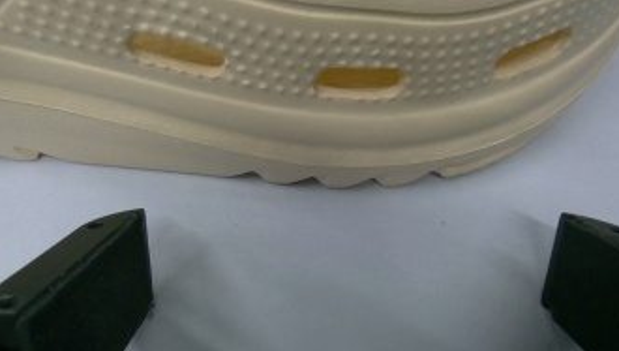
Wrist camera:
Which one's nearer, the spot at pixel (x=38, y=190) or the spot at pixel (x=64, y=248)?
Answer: the spot at pixel (x=64, y=248)
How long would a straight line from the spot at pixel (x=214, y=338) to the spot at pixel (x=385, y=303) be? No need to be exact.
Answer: approximately 2 inches
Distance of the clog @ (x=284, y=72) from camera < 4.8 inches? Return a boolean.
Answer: true
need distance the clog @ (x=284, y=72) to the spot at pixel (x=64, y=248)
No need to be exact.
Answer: approximately 2 inches
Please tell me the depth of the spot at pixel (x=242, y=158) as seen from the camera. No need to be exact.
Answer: approximately 4 inches
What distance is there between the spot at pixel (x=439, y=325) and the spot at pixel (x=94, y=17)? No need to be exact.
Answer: approximately 4 inches
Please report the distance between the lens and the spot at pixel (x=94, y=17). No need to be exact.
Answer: approximately 3 inches
